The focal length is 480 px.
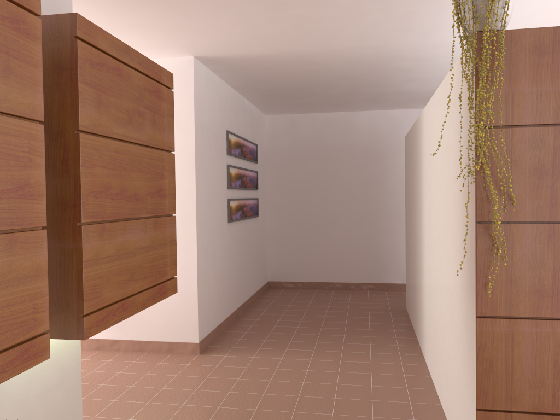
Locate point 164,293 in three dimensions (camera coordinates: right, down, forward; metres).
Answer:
(-0.60, 0.43, 2.50)

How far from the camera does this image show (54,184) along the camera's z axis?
5.89ft

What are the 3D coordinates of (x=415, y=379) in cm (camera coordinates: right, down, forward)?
(97, 121, 348)

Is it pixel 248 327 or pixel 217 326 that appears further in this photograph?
pixel 248 327

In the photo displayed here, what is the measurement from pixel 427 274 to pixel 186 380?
6.39ft

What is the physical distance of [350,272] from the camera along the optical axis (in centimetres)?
684

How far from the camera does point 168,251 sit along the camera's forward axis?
256cm

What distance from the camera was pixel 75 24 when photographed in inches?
69.4

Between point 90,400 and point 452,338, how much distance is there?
2317 mm

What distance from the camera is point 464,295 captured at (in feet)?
7.58

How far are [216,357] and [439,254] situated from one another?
202cm

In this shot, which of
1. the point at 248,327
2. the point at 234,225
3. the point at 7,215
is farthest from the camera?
the point at 234,225

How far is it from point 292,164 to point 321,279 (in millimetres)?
1692

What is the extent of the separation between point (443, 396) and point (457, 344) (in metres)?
0.64

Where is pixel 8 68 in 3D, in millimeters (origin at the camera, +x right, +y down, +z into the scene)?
(-794, -415, 1419)

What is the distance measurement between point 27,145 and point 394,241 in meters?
5.77

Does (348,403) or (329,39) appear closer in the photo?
(348,403)

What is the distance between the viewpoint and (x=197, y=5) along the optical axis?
9.72ft

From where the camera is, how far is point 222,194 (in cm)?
483

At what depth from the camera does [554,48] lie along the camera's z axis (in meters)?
1.98

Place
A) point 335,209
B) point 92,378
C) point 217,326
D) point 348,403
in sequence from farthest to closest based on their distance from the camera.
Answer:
point 335,209, point 217,326, point 92,378, point 348,403

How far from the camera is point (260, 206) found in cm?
653

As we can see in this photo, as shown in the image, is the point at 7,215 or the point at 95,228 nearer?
the point at 7,215
